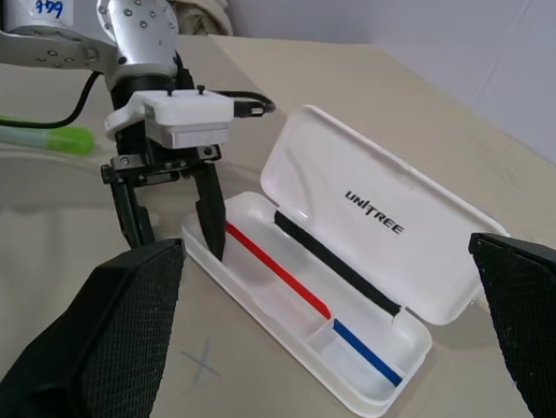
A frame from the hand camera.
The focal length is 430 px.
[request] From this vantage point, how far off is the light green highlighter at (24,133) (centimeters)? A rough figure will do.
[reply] 40 centimeters
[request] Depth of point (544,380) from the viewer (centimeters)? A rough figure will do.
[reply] 7 centimeters
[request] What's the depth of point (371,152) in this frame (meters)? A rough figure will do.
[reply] 0.32 meters
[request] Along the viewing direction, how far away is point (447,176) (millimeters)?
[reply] 525 millimeters
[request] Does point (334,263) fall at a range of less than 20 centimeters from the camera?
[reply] no
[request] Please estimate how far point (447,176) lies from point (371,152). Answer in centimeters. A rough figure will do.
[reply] 25 centimeters
